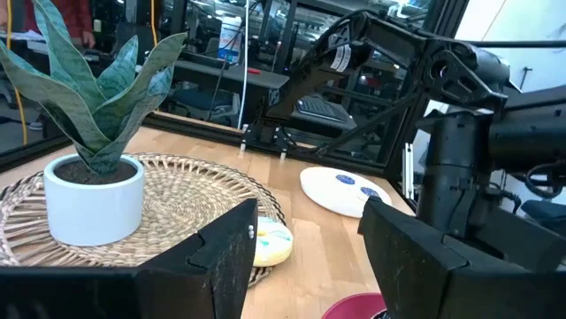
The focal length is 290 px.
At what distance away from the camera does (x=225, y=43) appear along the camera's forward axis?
56.48 inches

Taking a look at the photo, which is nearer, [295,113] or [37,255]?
[37,255]

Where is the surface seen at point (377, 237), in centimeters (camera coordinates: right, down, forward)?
(3.0, 2.4, 9.3)

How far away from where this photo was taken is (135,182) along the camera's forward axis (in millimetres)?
330

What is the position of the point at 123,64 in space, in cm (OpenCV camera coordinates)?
(-17.7, -10.7, 31.0)

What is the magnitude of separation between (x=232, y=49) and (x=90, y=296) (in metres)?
1.541

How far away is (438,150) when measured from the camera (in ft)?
0.871

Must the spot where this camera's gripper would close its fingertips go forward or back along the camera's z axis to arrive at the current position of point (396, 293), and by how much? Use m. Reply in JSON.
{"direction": "back", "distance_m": 0.029}

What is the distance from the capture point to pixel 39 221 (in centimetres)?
33.4

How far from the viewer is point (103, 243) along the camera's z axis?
12.74 inches

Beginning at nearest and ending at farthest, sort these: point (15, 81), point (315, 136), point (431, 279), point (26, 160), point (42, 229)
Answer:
1. point (431, 279)
2. point (15, 81)
3. point (42, 229)
4. point (26, 160)
5. point (315, 136)

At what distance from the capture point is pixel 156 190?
18.06 inches

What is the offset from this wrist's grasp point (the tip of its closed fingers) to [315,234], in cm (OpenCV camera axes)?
(3.7, 9.4, 34.4)

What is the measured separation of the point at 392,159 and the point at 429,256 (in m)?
0.762

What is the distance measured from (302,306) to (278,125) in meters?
0.511

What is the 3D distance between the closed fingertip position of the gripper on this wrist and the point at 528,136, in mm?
200

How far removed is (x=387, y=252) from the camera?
0.085 m

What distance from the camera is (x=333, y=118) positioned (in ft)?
3.507

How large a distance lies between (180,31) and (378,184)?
913 mm

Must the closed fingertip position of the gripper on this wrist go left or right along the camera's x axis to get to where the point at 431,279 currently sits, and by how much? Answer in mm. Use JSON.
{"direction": "right", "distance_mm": 24}

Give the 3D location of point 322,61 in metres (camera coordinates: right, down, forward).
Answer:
(0.064, -0.175, 0.494)

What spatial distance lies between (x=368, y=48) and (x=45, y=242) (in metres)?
0.512

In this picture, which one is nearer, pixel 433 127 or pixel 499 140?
pixel 499 140

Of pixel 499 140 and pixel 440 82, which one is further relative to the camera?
pixel 440 82

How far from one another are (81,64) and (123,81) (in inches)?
1.83

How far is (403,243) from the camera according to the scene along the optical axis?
0.252ft

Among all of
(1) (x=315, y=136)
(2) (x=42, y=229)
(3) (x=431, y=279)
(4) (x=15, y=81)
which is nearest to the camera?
(3) (x=431, y=279)
